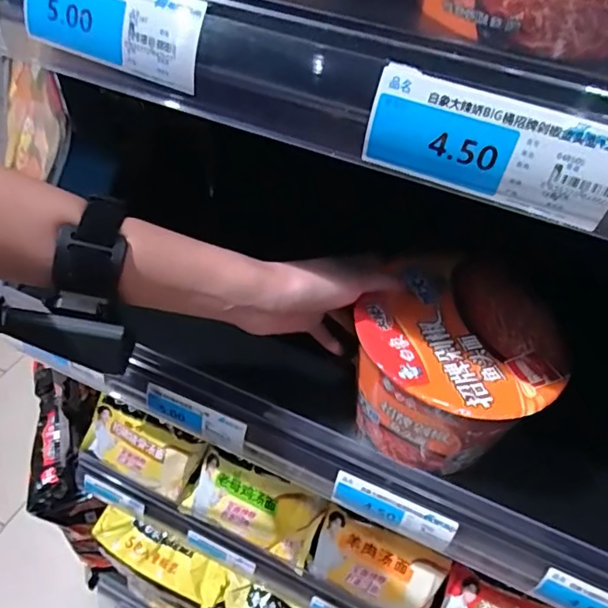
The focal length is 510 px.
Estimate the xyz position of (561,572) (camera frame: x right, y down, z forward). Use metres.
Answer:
(0.183, 0.190, 0.362)

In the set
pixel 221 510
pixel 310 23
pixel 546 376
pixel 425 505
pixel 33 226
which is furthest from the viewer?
pixel 221 510

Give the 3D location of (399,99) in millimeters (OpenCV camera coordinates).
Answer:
(37, -80, 199)

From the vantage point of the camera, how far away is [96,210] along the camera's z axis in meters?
0.298

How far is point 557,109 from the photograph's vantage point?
7.19 inches

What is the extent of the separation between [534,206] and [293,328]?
0.664 ft

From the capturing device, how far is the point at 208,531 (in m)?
0.645

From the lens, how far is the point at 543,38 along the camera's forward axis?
0.596 ft

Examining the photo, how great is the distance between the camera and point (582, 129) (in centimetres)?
18.0

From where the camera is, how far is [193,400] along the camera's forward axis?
0.435 metres

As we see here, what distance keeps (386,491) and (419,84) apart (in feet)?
0.992

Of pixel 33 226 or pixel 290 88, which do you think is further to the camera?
pixel 33 226

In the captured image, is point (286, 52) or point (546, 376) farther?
point (546, 376)

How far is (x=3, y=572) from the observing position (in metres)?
1.053

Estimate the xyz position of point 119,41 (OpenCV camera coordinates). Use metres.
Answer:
(-0.085, -0.121, 0.236)

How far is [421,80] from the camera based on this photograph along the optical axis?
0.195 m

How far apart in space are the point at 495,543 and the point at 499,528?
1.3cm

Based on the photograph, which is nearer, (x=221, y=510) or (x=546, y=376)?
(x=546, y=376)

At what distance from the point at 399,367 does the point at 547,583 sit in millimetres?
204

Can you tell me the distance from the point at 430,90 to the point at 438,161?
1.06 inches

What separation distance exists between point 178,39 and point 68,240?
0.127 m

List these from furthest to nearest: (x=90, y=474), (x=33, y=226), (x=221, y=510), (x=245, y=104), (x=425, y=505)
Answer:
(x=90, y=474), (x=221, y=510), (x=425, y=505), (x=33, y=226), (x=245, y=104)

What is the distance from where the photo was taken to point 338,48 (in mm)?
204
